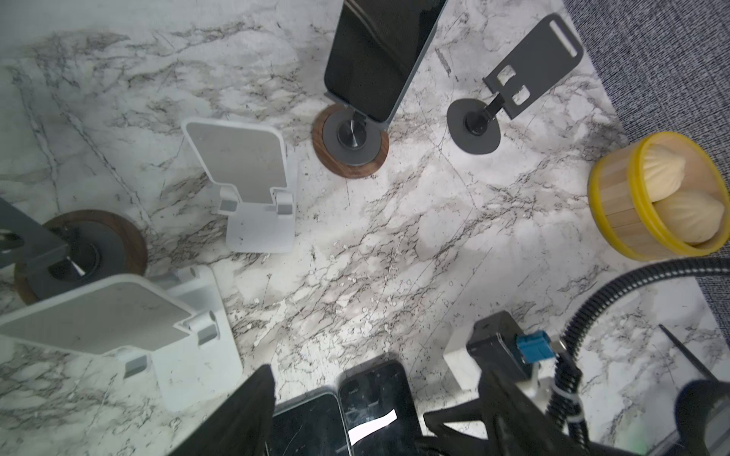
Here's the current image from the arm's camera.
(1) How far apart are the jaw tips and the phone at (383,34)?
Options: 0.11 m | 0.23 m | 0.05 m
Solution: 0.23 m
(2) fingertips to the yellow-rimmed bowl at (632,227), forward component along the approach axis only?
Options: 0.46 m | 0.24 m
Solution: 0.24 m
(3) Should the hand be moved left or right to match up with the yellow-rimmed bowl?
Options: left | right
Solution: right
